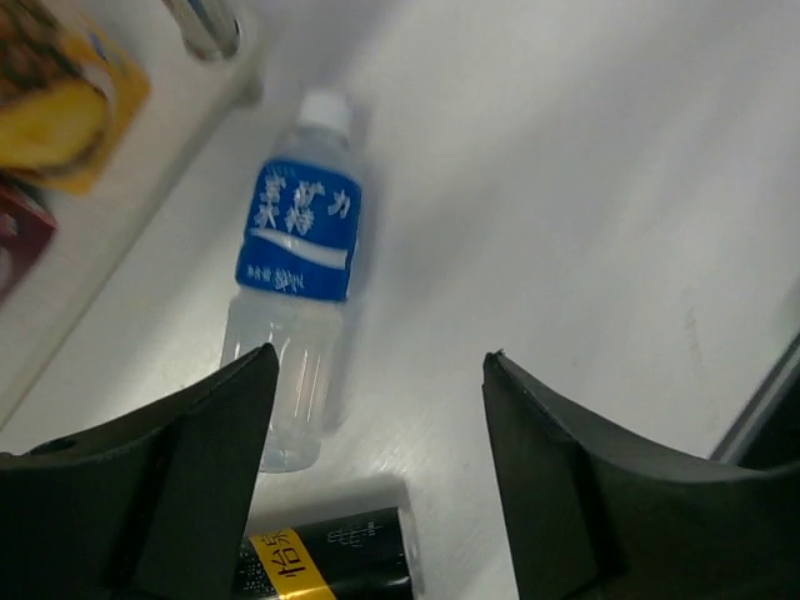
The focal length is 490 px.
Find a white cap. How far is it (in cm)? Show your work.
Position in the image: (326, 109)
Edge pixels: (301, 103), (352, 117)
Size in pixels = √((352 - 301)² + (117 - 103)²) = 53 px
Actual size ≈ 3.0 cm
Depth = focal length × actual size / size in pixels = 490 × 3.0 / 53 = 27.7 cm
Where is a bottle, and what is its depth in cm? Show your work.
Position in the image: (301, 230)
Edge pixels: (237, 271), (346, 290)
Size in pixels = √((346 - 237)² + (290 - 271)²) = 111 px
Actual size ≈ 5.9 cm
Depth = focal length × actual size / size in pixels = 490 × 5.9 / 111 = 26.0 cm
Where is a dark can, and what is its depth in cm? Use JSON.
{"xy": [351, 556], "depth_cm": 27.1}
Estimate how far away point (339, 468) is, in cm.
31.9
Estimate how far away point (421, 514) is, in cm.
32.5
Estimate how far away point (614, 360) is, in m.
0.333
